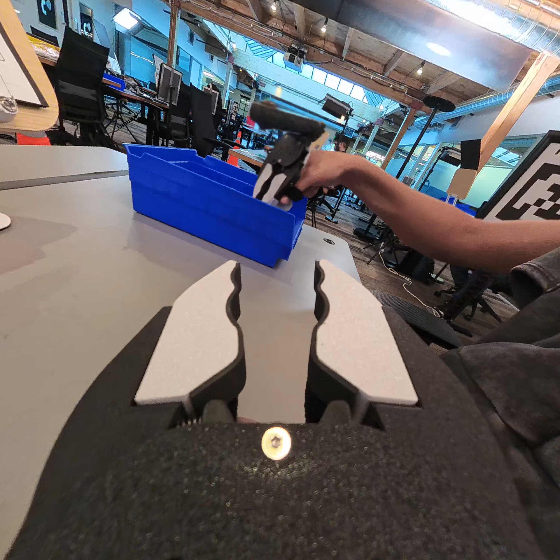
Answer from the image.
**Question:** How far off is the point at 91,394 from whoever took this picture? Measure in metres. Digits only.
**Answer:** 0.06

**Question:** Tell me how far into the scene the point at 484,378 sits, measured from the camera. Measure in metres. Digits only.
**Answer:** 0.24

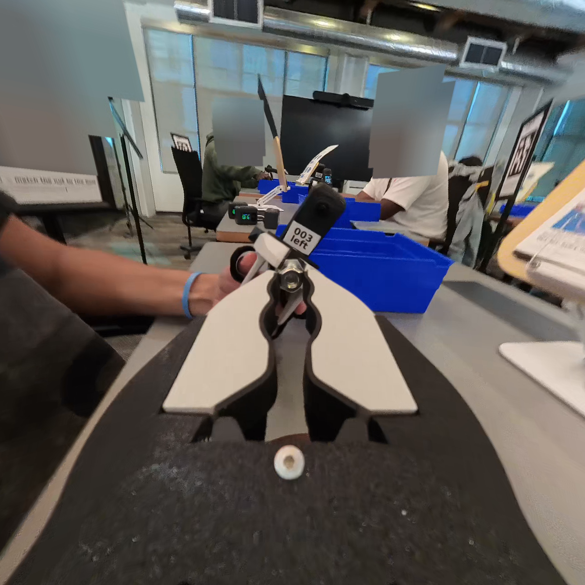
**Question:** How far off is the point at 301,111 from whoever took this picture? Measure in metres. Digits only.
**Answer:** 3.40

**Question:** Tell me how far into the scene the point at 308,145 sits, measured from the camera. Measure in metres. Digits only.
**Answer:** 3.57

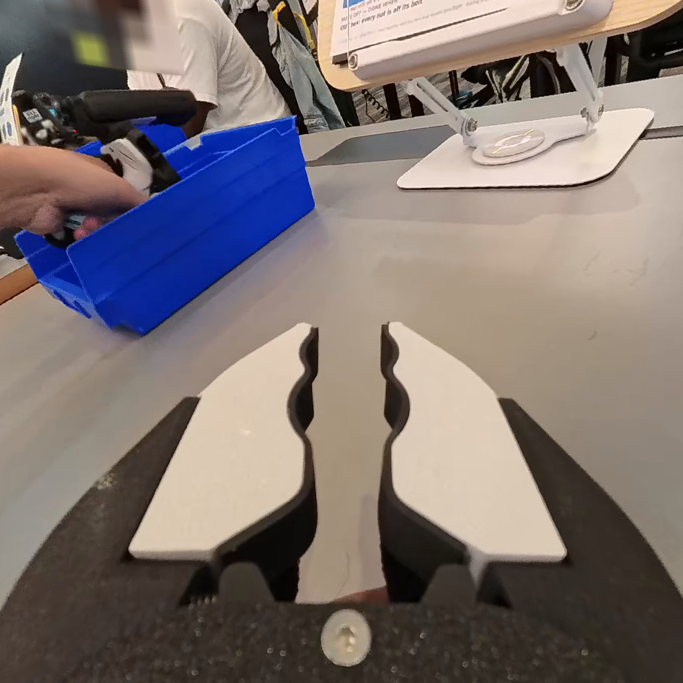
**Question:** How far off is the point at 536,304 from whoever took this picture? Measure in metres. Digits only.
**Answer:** 0.25

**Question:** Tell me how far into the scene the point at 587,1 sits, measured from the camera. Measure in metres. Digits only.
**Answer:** 0.25

